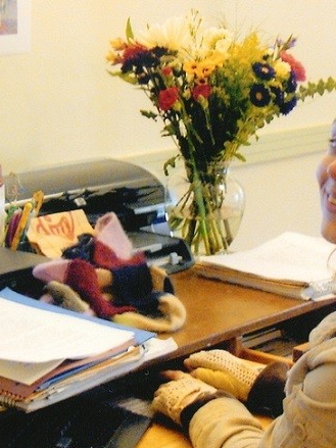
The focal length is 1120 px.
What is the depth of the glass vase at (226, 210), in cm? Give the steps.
Edges: (225, 170), (225, 249)
Real span across the view ≈ 16.9 cm
Apparent span = 249 - 170 = 79 px
Depth = focal length · real span / apparent span = 1120 · 16.9 / 79 = 239.6 cm
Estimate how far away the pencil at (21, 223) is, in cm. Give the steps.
Edges: (27, 201), (13, 250)
Real span across the view ≈ 9.3 cm
Apparent span = √((27 - 13)² + (250 - 201)²) = 51 px
Depth = focal length · real span / apparent span = 1120 · 9.3 / 51 = 204.2 cm
